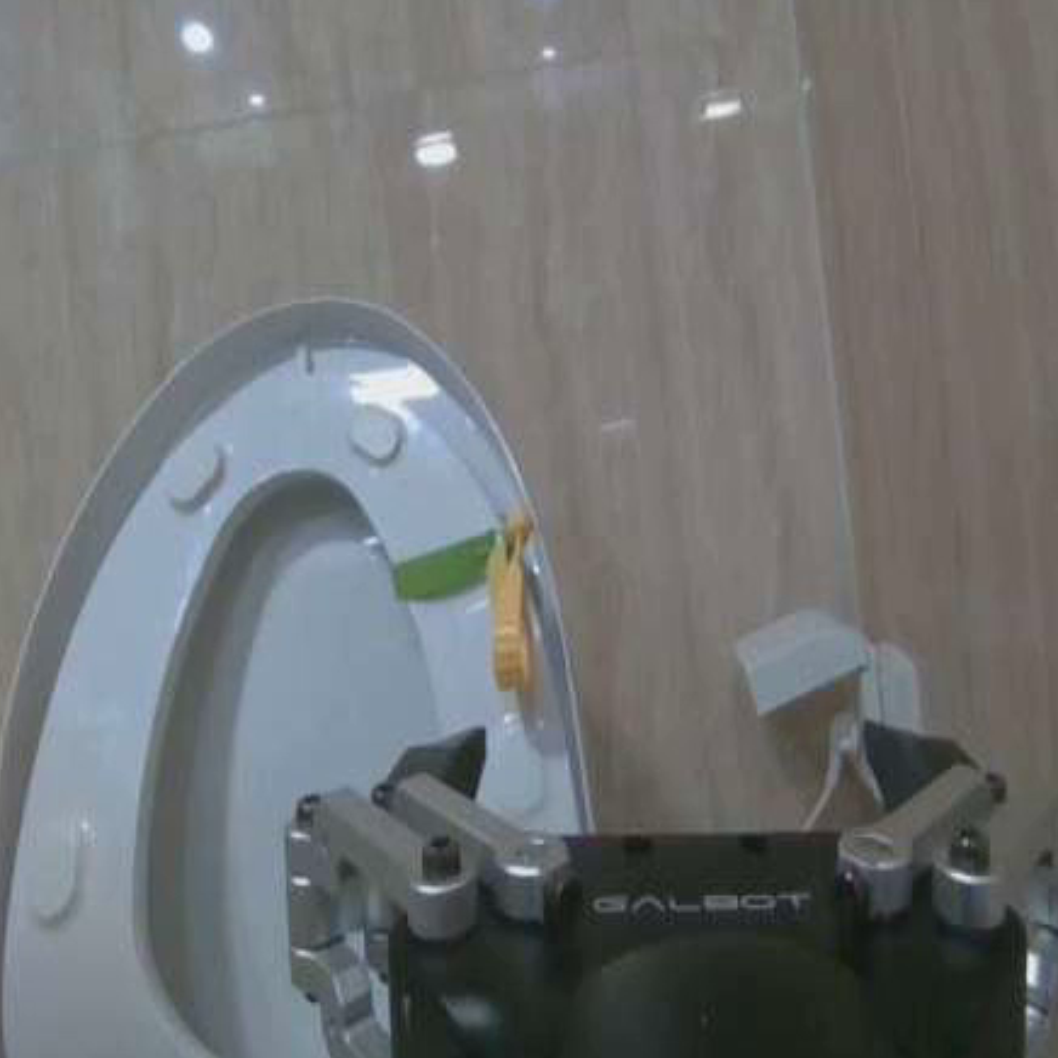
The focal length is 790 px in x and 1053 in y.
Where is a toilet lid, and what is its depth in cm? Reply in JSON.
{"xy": [234, 656], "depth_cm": 55.9}
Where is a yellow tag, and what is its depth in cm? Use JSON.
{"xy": [508, 571], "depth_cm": 50.2}
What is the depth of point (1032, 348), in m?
0.56
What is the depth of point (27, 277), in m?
0.83
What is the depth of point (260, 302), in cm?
84.1
